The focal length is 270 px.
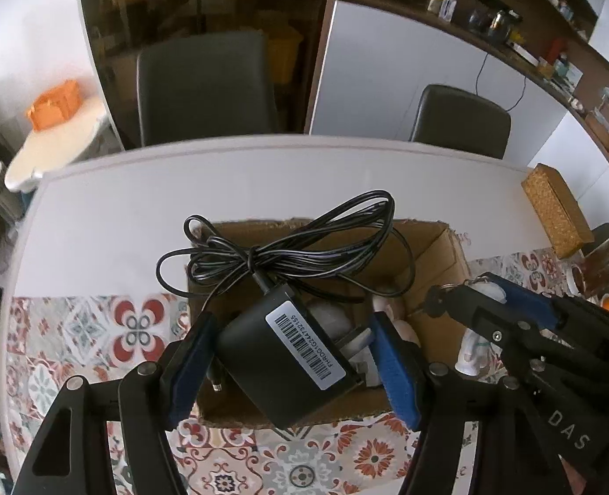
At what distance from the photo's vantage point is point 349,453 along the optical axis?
25.3cm

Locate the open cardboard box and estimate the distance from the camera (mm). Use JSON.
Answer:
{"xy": [448, 252], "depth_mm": 240}

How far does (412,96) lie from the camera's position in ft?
2.92

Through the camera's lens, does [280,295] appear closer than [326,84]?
Yes

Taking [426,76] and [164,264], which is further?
[426,76]

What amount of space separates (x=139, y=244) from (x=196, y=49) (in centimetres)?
57.0

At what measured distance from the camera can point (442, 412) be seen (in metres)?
0.06

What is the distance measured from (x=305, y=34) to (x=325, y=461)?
4.010 ft

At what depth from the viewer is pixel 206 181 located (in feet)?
1.36

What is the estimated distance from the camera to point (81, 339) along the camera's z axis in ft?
0.85

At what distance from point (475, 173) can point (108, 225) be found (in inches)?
30.73

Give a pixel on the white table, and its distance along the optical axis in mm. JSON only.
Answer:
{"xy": [120, 221], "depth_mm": 356}

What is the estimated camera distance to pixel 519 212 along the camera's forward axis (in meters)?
0.52

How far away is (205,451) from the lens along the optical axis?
231 millimetres

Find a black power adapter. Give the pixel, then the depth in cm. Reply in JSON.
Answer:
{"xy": [282, 361], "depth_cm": 9.1}

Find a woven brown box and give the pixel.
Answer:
(556, 212)

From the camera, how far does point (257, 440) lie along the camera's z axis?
0.25 metres

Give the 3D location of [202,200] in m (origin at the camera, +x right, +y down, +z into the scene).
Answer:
(-0.158, -0.074, 0.396)

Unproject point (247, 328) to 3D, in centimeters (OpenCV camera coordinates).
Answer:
(-2.1, 3.0, 9.4)

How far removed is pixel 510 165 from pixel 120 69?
4.653 feet

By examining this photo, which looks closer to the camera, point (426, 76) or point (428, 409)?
point (428, 409)
